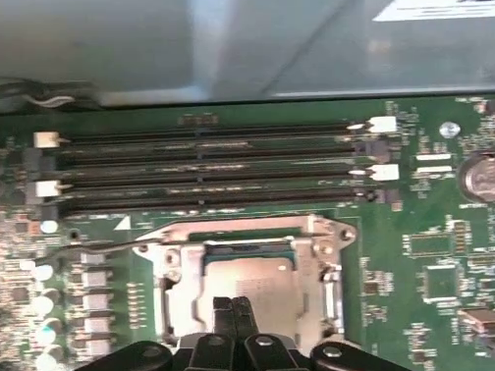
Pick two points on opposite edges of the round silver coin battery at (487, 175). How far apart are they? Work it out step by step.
True size ≈ 2.0 cm
Edges: (487, 158), (487, 201)
Size in the image = 201 - 158 = 43 px
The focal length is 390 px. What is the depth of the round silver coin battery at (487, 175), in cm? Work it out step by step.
Depth = focal length × true size / size in the image = 390 × 2.0 / 43 = 18.1 cm
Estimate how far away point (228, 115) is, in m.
0.180
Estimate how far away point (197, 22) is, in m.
0.087
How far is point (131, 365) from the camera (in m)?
0.097
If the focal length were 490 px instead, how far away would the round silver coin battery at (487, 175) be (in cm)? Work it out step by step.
Depth = focal length × true size / size in the image = 490 × 2.0 / 43 = 22.8 cm
